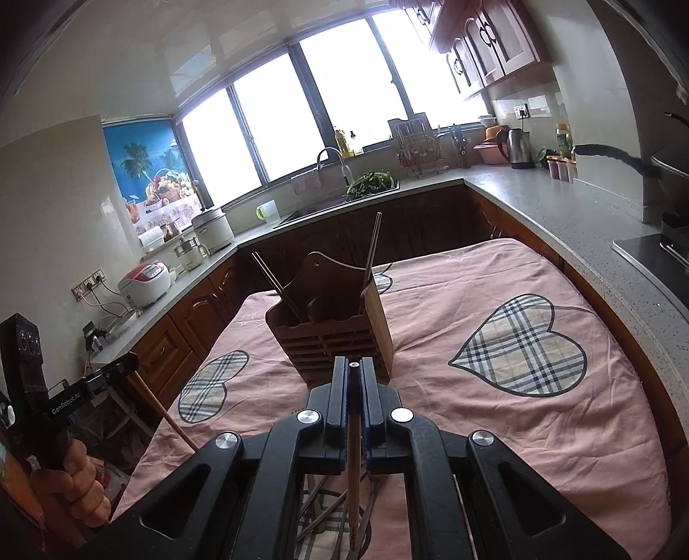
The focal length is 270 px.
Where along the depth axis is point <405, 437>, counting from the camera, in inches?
2.7
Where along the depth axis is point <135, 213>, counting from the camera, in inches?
56.7
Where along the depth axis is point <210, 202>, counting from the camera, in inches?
88.4
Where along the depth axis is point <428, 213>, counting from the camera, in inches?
51.8
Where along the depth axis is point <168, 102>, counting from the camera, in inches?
58.2
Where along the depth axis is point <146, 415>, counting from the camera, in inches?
34.7
